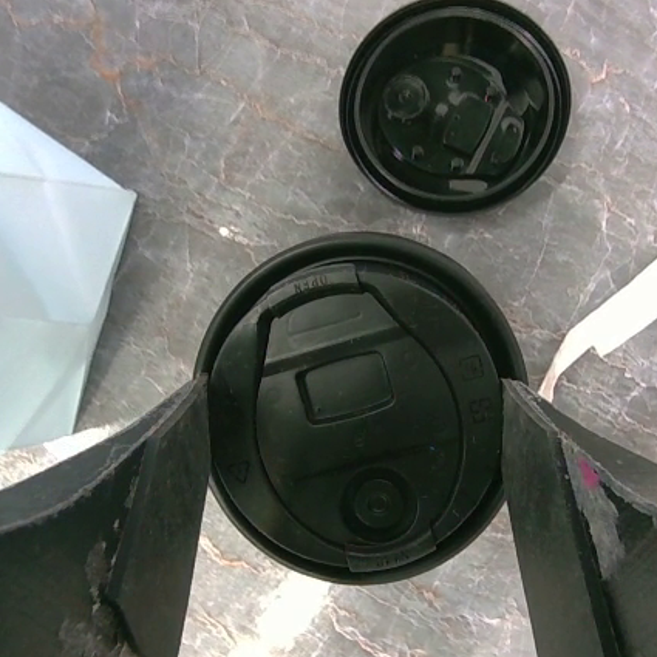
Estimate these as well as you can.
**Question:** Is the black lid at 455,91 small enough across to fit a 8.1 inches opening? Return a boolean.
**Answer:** true

